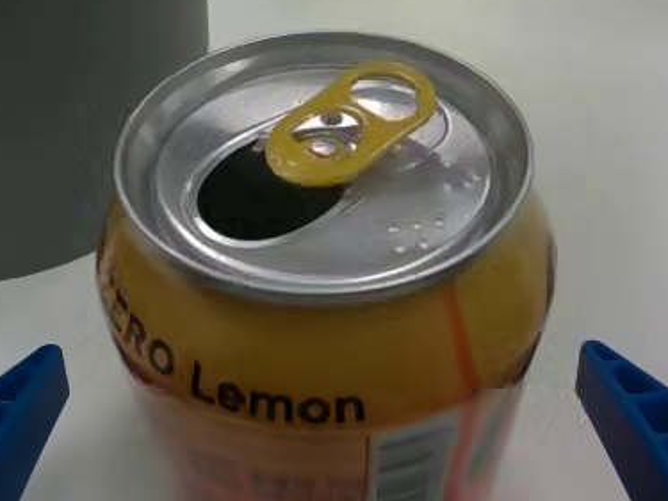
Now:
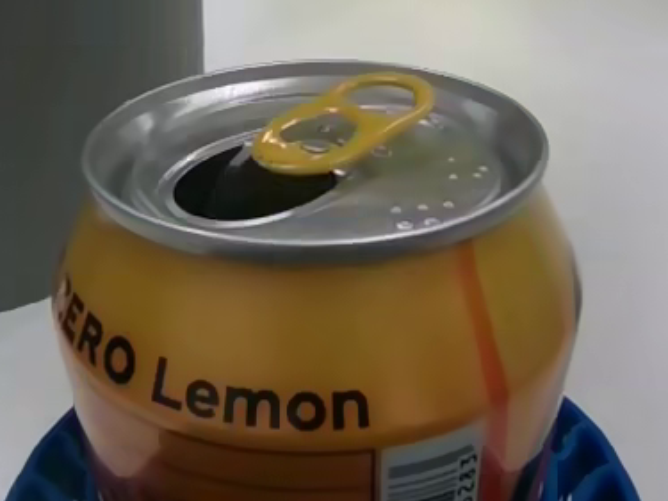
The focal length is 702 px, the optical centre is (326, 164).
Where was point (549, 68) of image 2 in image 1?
[535, 46]
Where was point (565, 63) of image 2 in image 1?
[550, 41]
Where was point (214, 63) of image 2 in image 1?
[219, 47]
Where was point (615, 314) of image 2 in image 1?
[593, 264]
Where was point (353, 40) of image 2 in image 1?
[350, 23]
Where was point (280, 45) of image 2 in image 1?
[280, 30]
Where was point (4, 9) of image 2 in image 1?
out of view
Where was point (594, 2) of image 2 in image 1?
out of view
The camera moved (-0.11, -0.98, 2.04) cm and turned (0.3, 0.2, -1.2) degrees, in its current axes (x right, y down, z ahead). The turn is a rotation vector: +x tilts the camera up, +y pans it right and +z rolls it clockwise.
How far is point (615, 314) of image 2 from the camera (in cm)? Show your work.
Same point in image 1: (593, 264)
Lens distortion: small
With the camera's turn undone = (593, 264) rotated by (-0.3, -0.2, 1.2) degrees = (588, 273)
Disparity in y = 273 - 314 = -41 px
Pixels from centre = 273 - 164 = 109 px
Depth = (focal length * move down - pixels from centre * move ahead) / disparity = (702 * (-0.98) - 109 * 2.04) / (-41) = (-687.96 - 222.36) / (-41) = -910.32 / (-41) = 22.2 cm
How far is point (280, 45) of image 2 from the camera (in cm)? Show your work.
Same point in image 1: (280, 30)
Lens distortion: small
With the camera's turn undone = (280, 30) rotated by (-0.3, -0.2, 1.2) degrees = (280, 33)
Disparity in y = 33 - 45 = -12 px
Pixels from centre = 33 - 164 = -131 px
Depth = (focal length * move down - pixels from centre * move ahead) / disparity = (702 * (-0.98) - (-131) * 2.04) / (-12) = (-687.96 - (-267.24)) / (-12) = -420.72 / (-12) = 35.1 cm
